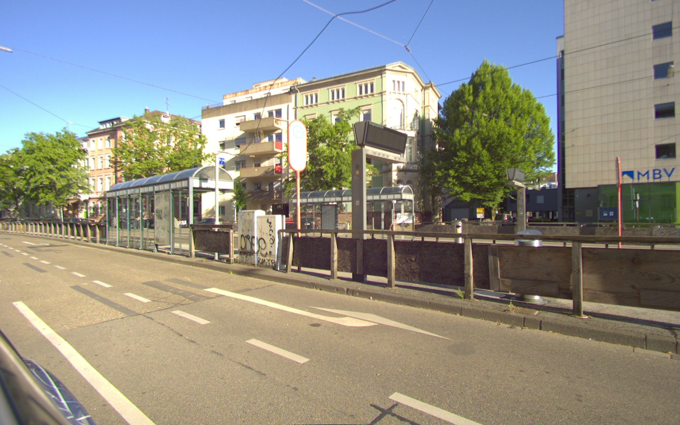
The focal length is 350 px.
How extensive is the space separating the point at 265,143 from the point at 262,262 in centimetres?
3353

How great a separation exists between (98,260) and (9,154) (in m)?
71.1

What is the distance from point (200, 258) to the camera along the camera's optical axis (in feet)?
37.0

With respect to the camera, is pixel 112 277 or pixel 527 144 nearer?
pixel 112 277

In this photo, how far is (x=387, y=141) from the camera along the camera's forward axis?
7674 millimetres

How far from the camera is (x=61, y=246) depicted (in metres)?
18.6

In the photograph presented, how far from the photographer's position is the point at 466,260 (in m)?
5.58

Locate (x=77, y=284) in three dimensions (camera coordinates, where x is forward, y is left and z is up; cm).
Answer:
(781, 569, -157)

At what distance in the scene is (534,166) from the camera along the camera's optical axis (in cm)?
3167

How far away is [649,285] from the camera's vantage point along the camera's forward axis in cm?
415

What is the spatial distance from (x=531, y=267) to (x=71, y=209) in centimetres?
7727

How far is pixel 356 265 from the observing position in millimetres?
7045

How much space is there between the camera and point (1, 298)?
21.7ft

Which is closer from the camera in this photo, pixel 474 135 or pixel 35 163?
pixel 474 135

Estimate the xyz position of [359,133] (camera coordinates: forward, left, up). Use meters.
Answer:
(7.23, -0.50, 1.54)

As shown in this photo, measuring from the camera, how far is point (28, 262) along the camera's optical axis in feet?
39.4

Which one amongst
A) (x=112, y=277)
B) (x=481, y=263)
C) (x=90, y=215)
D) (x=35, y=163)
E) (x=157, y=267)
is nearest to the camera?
(x=481, y=263)

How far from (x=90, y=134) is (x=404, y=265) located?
69.9 metres

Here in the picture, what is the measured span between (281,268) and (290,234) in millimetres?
985

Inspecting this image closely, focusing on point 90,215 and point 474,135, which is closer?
point 474,135

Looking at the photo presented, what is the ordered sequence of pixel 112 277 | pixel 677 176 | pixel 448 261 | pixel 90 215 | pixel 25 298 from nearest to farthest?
pixel 448 261 → pixel 25 298 → pixel 112 277 → pixel 677 176 → pixel 90 215

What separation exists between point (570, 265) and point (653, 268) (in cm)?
81

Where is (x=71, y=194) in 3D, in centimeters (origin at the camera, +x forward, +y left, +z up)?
(5392, 4027, 243)
